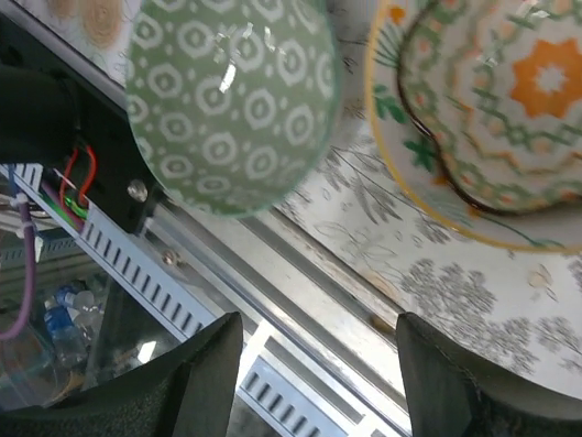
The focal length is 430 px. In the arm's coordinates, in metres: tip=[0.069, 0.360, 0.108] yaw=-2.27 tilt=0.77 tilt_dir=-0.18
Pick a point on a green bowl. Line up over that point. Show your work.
Green bowl: at (230, 99)
Where the gripper would land: (401, 265)
Error right in the picture ≈ -0.090 m
Error up in the picture ≈ 0.089 m
Picture right, in the arm's axes = (cos(yaw), sin(yaw)) = (cos(-2.27), sin(-2.27)) = (-0.644, -0.765)
Picture up, in the arm's axes = (-sin(yaw), cos(yaw)) = (0.765, -0.644)
Move = error right × picture right + error up × picture up = -0.090 × (-0.644, -0.765) + 0.089 × (0.765, -0.644) = (0.126, 0.012) m
Target = tip + move = (0.069, 0.360) + (0.126, 0.012) = (0.195, 0.372) m
Length of the move = √(0.126² + 0.012²) = 0.127 m
Lined up to begin with (within 0.02 m)? 0.127 ≥ 0.02, so no
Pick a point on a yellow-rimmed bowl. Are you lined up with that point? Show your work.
Yellow-rimmed bowl: at (538, 110)
Where the gripper would land: (401, 265)
Error right in the picture ≈ 0.062 m
Error up in the picture ≈ 0.074 m
Picture right, in the arm's axes = (cos(yaw), sin(yaw)) = (cos(-2.27), sin(-2.27)) = (-0.644, -0.765)
Picture up, in the arm's axes = (-sin(yaw), cos(yaw)) = (0.765, -0.644)
Move = error right × picture right + error up × picture up = 0.062 × (-0.644, -0.765) + 0.074 × (0.765, -0.644) = (0.017, -0.095) m
Target = tip + move = (0.069, 0.360) + (0.017, -0.095) = (0.086, 0.265) m
Length of the move = √(0.017² + (-0.095)²) = 0.097 m
Lined up (within 0.02 m)? 0.097 ≥ 0.02, so no
